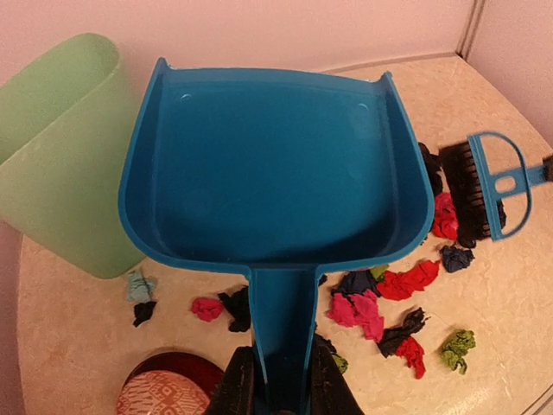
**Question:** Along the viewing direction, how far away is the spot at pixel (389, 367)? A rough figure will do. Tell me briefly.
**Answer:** 313 millimetres.

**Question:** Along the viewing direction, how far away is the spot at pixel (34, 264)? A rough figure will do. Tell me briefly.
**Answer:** 410 millimetres.

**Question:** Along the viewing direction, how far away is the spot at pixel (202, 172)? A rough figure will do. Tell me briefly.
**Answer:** 123 millimetres.

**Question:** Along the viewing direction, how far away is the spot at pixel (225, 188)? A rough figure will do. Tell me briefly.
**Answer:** 122 millimetres.

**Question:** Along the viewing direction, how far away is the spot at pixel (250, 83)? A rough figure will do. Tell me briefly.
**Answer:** 138 millimetres.

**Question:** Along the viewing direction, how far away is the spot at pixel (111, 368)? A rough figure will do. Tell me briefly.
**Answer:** 323 millimetres.

